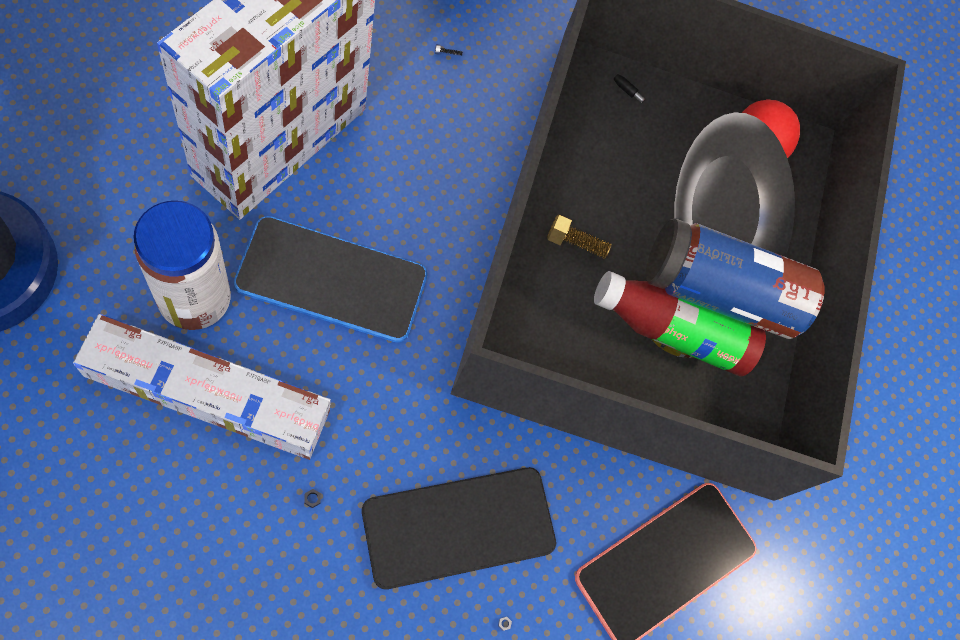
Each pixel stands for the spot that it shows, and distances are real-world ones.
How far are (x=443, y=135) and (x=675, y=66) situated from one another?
0.816 feet

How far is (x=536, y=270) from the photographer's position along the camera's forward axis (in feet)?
2.935

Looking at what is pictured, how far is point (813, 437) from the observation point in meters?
0.806

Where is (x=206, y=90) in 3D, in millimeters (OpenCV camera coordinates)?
(-192, -161, 688)

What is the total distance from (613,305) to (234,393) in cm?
31.4

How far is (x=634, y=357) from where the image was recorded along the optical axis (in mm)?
881

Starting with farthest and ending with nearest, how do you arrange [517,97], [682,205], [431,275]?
[517,97], [431,275], [682,205]

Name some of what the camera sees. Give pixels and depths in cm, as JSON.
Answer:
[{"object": "plug", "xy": [628, 87], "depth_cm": 96.5}, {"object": "bolt", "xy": [576, 237], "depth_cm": 89.2}]

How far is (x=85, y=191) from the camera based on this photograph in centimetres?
85.5

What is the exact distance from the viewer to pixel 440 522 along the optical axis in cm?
80.0

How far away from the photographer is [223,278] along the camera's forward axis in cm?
78.2

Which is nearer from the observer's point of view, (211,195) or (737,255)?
(737,255)

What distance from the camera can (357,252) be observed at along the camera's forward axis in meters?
0.867

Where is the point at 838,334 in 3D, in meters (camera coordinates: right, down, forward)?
(0.302, 0.012, 0.825)

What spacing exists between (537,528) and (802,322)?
272 millimetres

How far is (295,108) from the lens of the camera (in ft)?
2.610

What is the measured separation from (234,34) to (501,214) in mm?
308

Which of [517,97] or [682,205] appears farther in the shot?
[517,97]
